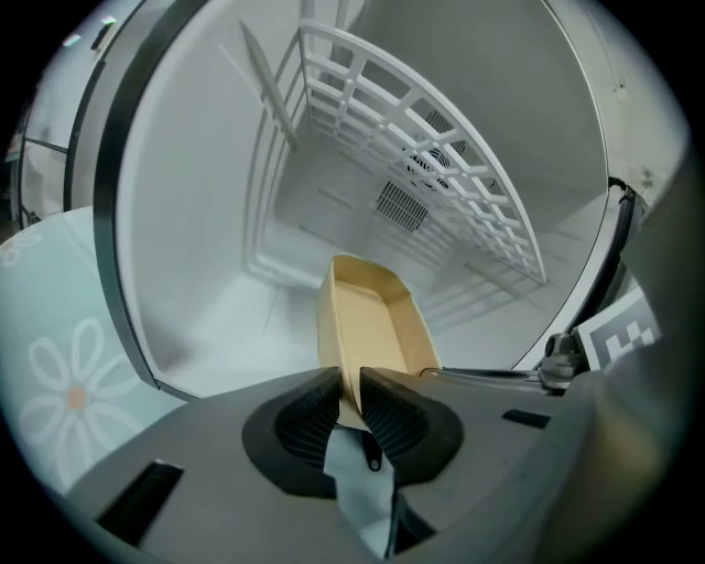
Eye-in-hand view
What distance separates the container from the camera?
190 millimetres

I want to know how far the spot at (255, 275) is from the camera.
195 millimetres

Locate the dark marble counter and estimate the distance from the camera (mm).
No dark marble counter in this image

